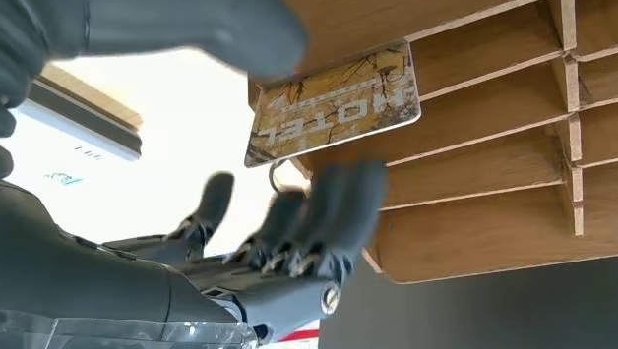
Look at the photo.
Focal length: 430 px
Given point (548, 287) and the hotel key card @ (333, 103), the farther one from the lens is point (548, 287).
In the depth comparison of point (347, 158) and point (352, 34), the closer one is point (352, 34).
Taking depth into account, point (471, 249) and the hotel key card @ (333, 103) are 14.3 centimetres apart.
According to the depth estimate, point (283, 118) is 13.6 centimetres from the camera.
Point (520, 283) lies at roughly 27.2 centimetres from the camera.
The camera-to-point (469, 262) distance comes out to 22.9 centimetres.
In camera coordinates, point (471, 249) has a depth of 23.1 centimetres.
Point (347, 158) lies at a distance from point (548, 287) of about 17.3 centimetres.
